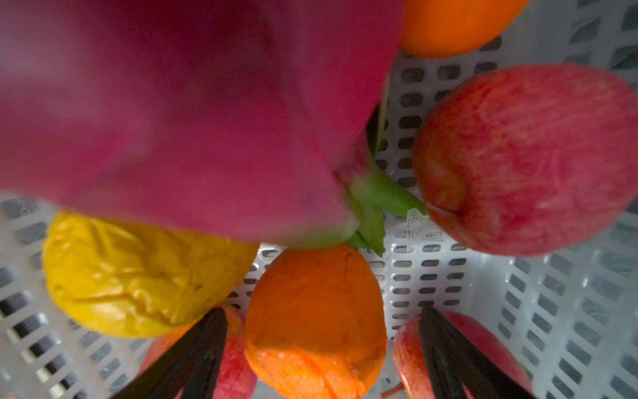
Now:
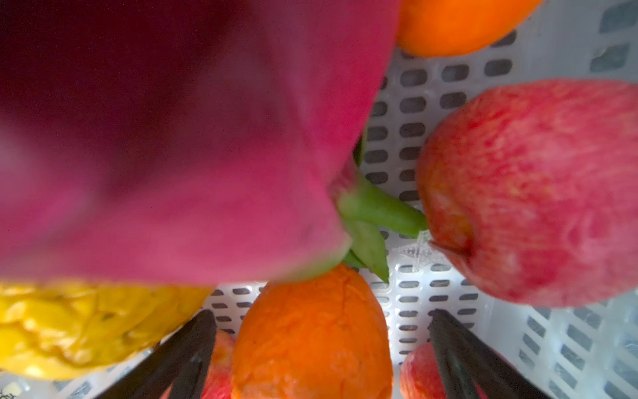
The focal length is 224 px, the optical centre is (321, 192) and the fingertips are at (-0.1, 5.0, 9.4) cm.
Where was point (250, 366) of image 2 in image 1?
[263, 324]
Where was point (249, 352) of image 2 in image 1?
[262, 312]
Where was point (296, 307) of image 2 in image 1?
[304, 274]
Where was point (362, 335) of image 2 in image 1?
[361, 299]
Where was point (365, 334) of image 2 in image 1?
[364, 299]
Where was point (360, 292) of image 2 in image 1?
[360, 266]
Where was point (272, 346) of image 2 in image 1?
[284, 307]
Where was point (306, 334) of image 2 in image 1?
[313, 296]
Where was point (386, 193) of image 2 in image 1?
[388, 178]
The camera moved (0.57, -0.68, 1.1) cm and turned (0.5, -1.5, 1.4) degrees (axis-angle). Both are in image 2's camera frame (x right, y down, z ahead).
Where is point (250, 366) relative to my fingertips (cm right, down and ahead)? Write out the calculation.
In image 1: (263, 324)
Lens distortion: small
With the camera's turn undone = (263, 324) rotated by (-0.5, 1.5, -1.4) degrees = (272, 327)
Shift in y = 327 - 366 = -39 px
Pixels from centre = 327 - 192 = 135 px
Depth = (focal length × move down - pixels from centre × move ahead) / shift = (224 × (-0.68) - 135 × 1.1) / (-39) = (-152.32 - 148.5) / (-39) = -300.82 / (-39) = 7.7 cm
Right of the camera ≈ -2.5 cm
Down from the camera ≈ 5.6 cm
Offset = (right, down, depth) - fingertips = (-2.5, 5.6, 7.7) - (-0.1, 5.0, 9.4) = (-2.4, 0.6, -1.7) cm
Is that point where the fingertips would close? maybe
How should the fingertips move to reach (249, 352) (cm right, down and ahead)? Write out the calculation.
In image 1: (262, 312)
Lens distortion: small
With the camera's turn undone = (262, 312) rotated by (-0.5, 1.5, -1.4) degrees = (271, 315)
Shift in y = 315 - 352 = -37 px
Pixels from centre = 315 - 192 = 123 px
Depth = (focal length × move down - pixels from centre × move ahead) / shift = (224 × (-0.68) - 123 × 1.1) / (-37) = (-152.32 - 135.3) / (-37) = -287.62 / (-37) = 7.8 cm
Right of the camera ≈ -2.5 cm
Down from the camera ≈ 5.2 cm
Offset = (right, down, depth) - fingertips = (-2.5, 5.2, 7.8) - (-0.1, 5.0, 9.4) = (-2.4, 0.2, -1.6) cm
Is that point where the fingertips would close? maybe
